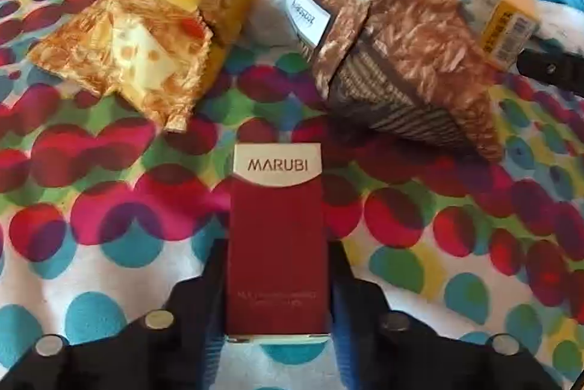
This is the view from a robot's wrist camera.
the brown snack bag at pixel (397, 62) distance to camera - 4in
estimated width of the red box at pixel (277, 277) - 1in
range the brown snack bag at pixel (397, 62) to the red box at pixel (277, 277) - 3in
